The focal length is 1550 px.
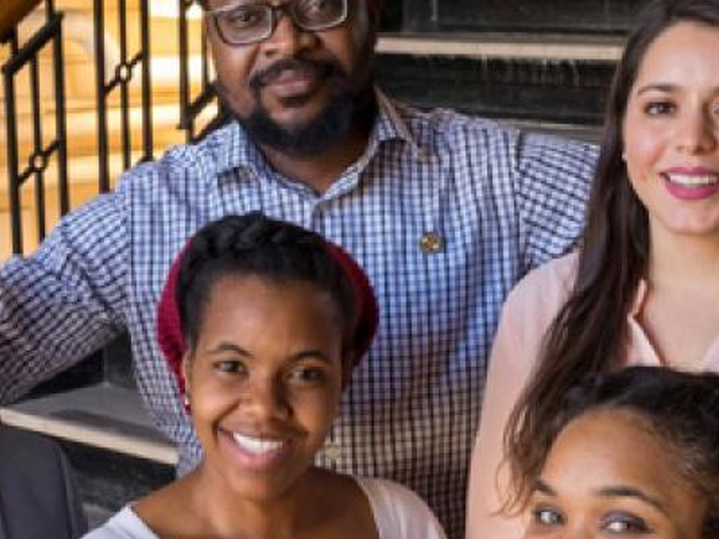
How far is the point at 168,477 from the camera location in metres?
3.28

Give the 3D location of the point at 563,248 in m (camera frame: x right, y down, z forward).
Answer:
(0.28, -0.03, 2.14)

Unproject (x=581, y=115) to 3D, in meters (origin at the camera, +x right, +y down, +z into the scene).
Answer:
(0.55, -0.38, 3.98)

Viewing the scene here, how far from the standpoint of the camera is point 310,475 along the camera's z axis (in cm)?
167

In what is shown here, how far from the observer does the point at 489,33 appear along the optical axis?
4365 millimetres

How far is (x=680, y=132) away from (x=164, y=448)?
5.94 ft

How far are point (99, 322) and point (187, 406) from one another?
0.61 metres

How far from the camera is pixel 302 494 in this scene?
1626 mm

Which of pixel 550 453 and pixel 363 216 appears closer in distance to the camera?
pixel 550 453

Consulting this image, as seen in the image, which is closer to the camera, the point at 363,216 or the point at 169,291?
the point at 169,291

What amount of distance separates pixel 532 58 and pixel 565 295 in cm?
227

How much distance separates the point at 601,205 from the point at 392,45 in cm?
245

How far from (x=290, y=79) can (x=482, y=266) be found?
37 cm

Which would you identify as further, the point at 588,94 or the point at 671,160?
the point at 588,94

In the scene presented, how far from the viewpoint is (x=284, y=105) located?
207 cm

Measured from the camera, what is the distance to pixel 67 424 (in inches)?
135

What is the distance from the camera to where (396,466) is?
6.85 feet

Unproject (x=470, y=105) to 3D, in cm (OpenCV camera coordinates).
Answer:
(29, -43, 415)

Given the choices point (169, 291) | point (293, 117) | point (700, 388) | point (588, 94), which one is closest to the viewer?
point (700, 388)

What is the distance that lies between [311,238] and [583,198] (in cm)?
65

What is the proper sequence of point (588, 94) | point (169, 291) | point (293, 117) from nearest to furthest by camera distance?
1. point (169, 291)
2. point (293, 117)
3. point (588, 94)

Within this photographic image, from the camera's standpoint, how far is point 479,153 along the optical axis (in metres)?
2.17

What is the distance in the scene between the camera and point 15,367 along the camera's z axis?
2192 millimetres
